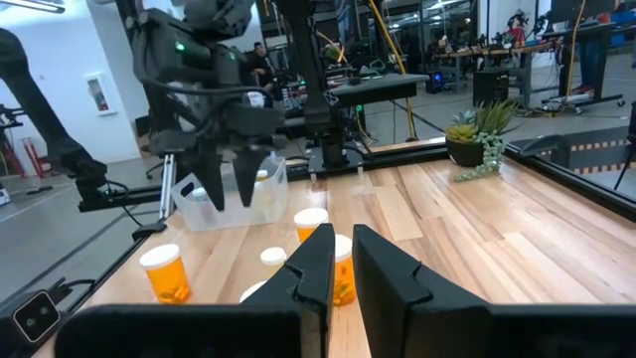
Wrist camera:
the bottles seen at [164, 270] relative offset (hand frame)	left: 19 cm, down: 18 cm and forward: 22 cm
